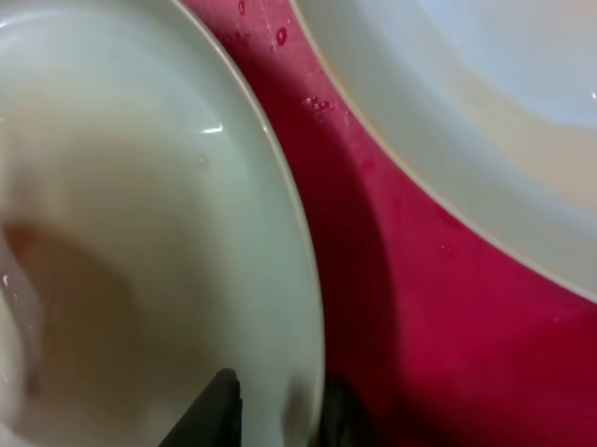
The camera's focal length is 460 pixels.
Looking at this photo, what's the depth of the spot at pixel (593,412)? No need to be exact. 4 in.
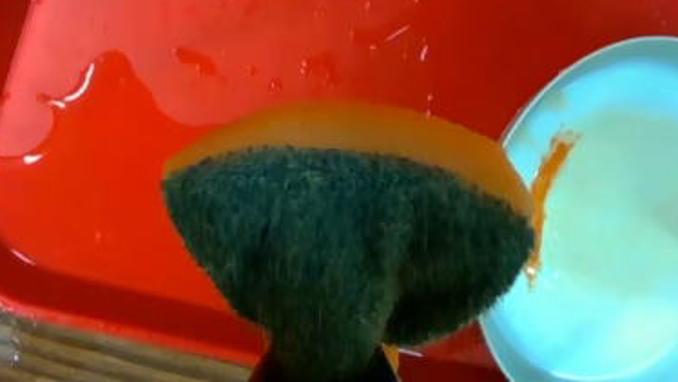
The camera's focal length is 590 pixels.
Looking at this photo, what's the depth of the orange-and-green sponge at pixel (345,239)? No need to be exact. 3 in.
